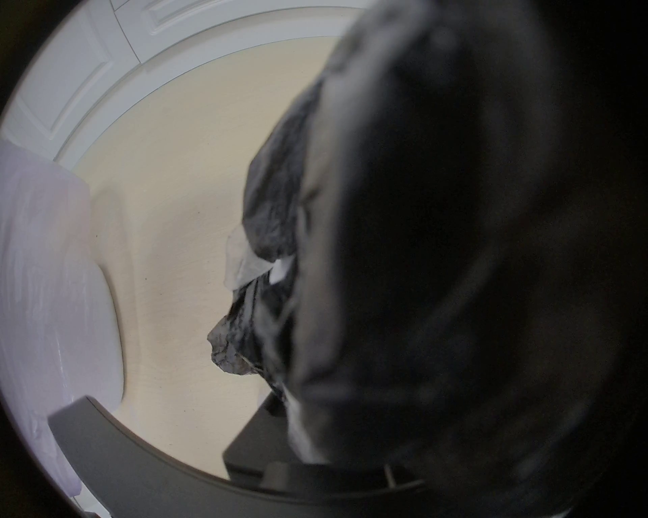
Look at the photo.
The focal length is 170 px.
So how far away from us is the surface at [220, 392] in this picture (centimeters)? Just the number.
9.5
Camera distance of the surface at [174, 286] (centimeters)? Just the number.
11.2
need distance the surface at [174, 286] to the surface at [206, 248]
Give it in centimeters. Just the number.
4.2
Could you tell me how far apart the surface at [230, 170] and the surface at [187, 214] really are (centimeters)? Just the number.
5.3
How far does the surface at [187, 214] lie from the point of view of this shot (centimeters)? Just the number.
12.4
Roughly how far is the surface at [220, 392] from the surface at [199, 223] in the actual scene (centimeters)? Just the number.
13.1
Camera distance of the surface at [230, 170] (centimeters)? Just the number.
13.3
